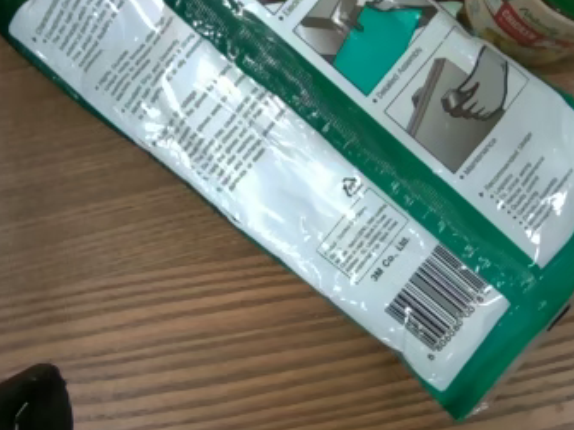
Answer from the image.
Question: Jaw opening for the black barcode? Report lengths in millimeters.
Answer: 35 mm

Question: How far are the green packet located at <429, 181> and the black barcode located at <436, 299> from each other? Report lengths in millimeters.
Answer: 49 mm

